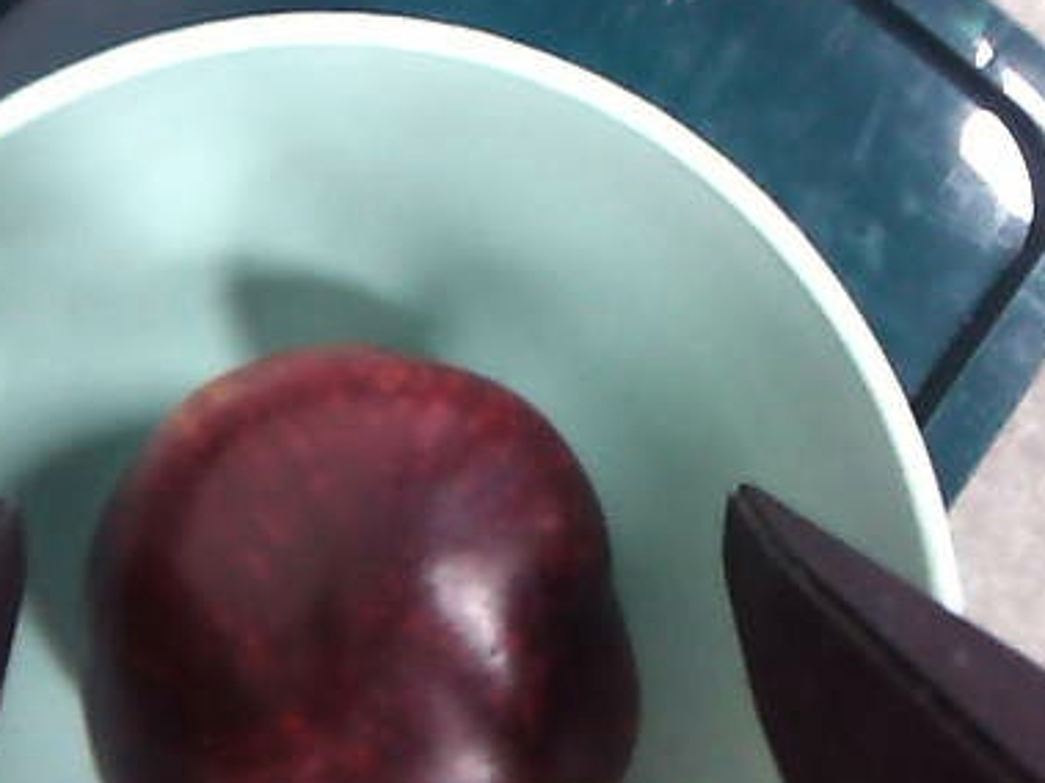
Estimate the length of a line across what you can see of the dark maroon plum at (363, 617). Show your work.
Real span ≈ 5.3 cm
Endpoints: (95, 617), (621, 617)
Span in the image = 621 − 95 = 526 px
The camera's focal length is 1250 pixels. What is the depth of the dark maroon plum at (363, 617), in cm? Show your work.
Depth = focal length × real span ÷ span in the image = 1250 × 5.3 ÷ 526 = 12.6 cm
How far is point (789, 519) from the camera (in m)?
0.112
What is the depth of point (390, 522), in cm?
11.9
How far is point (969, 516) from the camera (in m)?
0.193
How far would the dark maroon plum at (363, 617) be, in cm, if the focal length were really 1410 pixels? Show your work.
Depth = focal length × real span ÷ span in the image = 1410 × 5.3 ÷ 526 = 14.2 cm
